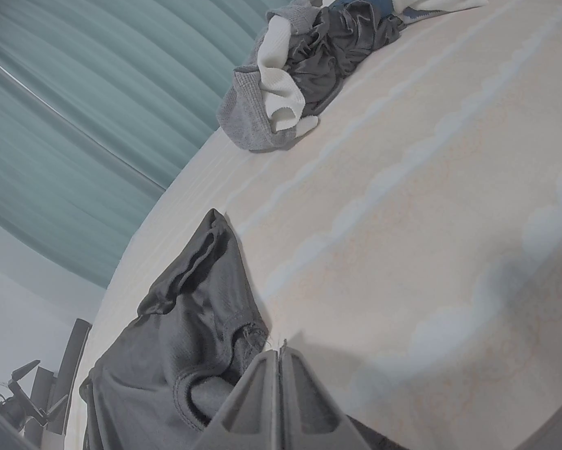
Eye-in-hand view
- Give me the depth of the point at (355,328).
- ~82 mm
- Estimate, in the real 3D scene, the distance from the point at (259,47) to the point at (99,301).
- ~2863 mm
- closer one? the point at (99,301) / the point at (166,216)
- The point at (166,216)
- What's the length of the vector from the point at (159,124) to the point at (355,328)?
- ~1624 mm
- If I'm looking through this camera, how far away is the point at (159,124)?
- ~1252 mm
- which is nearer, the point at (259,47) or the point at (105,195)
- The point at (259,47)
